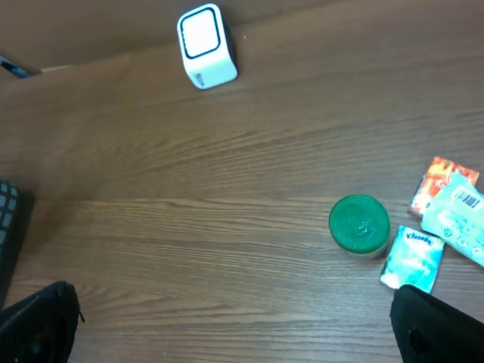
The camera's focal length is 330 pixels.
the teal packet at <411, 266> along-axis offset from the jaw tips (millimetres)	232
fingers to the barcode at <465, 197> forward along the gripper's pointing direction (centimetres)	25.4
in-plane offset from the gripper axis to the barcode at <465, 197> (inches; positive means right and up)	(10.0, -3.8)
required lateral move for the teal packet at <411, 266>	right
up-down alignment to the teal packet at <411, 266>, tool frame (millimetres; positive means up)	-177
